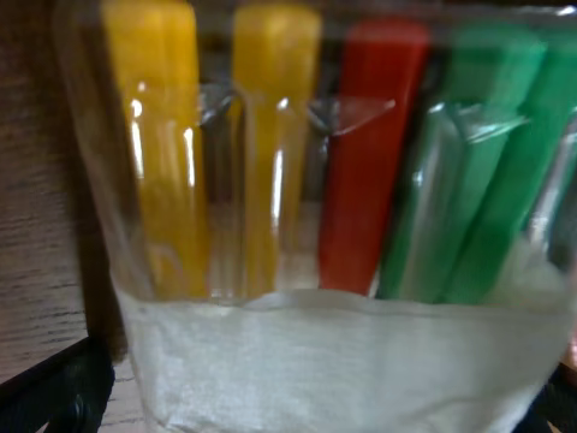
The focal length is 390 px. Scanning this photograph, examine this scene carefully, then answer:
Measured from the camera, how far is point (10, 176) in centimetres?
7.4

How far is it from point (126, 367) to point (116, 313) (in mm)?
20

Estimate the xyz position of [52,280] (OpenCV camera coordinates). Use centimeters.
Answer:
(-5.2, 1.4, 8.8)

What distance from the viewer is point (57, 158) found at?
72 mm

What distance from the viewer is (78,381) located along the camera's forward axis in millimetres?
83

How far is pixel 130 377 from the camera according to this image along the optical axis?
105 millimetres

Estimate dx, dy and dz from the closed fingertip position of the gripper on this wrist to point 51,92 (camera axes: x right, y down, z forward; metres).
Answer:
(-0.041, -0.055, -0.030)

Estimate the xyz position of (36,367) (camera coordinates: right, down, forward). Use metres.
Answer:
(-0.048, 0.029, 0.076)

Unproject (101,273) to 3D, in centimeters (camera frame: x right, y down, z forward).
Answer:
(-4.1, 1.3, 8.6)

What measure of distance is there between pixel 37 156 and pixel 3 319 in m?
0.047

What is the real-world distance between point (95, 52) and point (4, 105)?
2.1cm

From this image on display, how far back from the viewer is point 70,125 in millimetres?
68

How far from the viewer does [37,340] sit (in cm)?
9.8

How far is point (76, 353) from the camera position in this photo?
0.273 feet

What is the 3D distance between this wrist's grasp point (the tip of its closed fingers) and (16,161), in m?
0.072

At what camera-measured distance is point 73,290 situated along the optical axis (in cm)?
8.9

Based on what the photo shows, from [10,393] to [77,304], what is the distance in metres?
0.027

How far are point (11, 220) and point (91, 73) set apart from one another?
0.038 metres

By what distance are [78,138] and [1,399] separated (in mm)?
45

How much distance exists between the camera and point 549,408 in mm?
69
